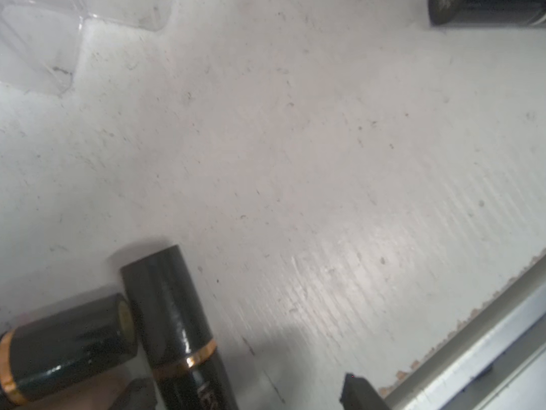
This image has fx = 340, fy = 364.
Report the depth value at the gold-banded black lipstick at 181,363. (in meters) 0.100 meters
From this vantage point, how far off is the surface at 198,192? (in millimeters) 119 millimeters
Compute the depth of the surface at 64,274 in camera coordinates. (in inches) 4.2 inches
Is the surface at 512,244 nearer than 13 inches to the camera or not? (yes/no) Yes
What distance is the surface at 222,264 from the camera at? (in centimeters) 11.9 centimeters
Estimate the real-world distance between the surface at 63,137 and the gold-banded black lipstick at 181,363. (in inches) 3.2 inches
